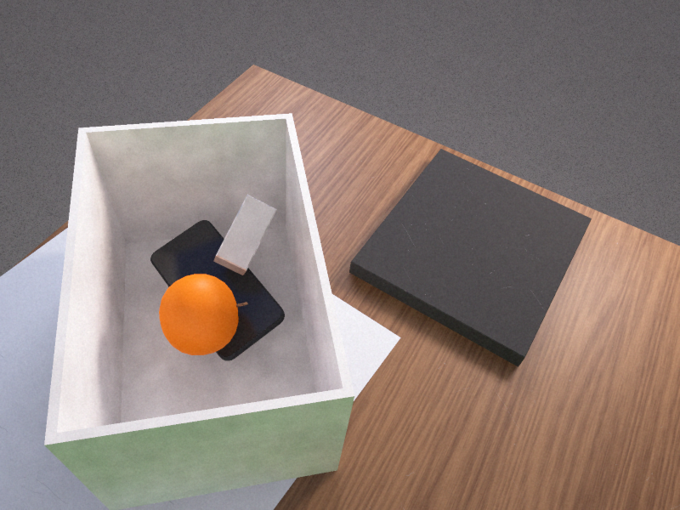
the box at (x=473, y=253)-the surface at (x=461, y=100) closer to camera: The box at (x=473, y=253).
the surface at (x=138, y=119)-the surface at (x=111, y=413) closer to camera: The surface at (x=111, y=413).
the block at (x=245, y=235)-the surface at (x=264, y=192) closer to camera: The block at (x=245, y=235).
range to the surface at (x=433, y=285): 636 mm.
straight-line distance the box at (x=473, y=253) to the surface at (x=461, y=100): 1858 mm.
the surface at (x=150, y=281) depth estimate: 634 mm.
the surface at (x=630, y=369) camera depth: 616 mm.
